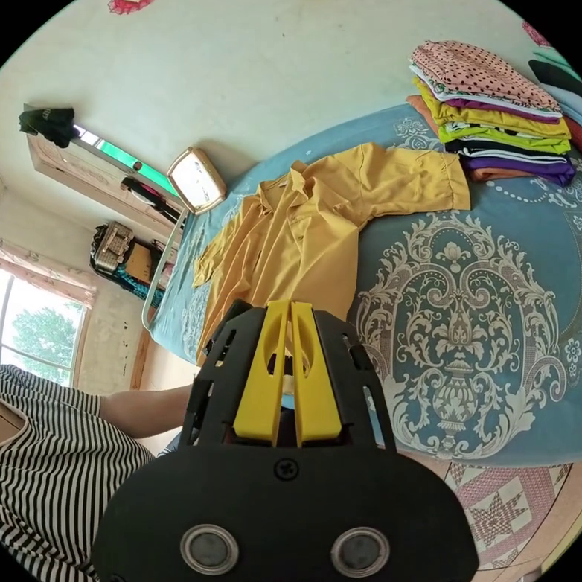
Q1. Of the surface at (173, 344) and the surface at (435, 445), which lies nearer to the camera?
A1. surface at (435, 445)

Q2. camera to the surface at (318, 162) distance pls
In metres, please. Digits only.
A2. 0.619

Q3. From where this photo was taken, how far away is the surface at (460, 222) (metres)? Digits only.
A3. 0.322

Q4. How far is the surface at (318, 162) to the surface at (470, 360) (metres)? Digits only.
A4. 0.676

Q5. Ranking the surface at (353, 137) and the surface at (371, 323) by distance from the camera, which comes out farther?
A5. surface at (353, 137)

